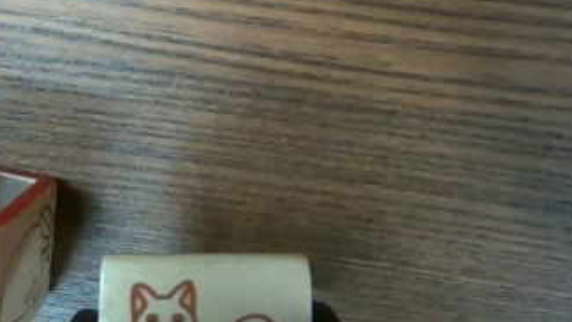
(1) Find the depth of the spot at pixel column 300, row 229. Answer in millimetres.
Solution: 121 millimetres
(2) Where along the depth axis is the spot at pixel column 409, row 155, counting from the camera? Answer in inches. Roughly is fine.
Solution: 5 inches
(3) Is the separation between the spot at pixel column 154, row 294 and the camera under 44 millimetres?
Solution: No
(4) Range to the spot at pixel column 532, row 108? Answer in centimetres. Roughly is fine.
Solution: 11 centimetres
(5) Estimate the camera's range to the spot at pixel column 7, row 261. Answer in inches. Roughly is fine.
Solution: 4 inches
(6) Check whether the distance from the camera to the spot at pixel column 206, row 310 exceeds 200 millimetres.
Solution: No
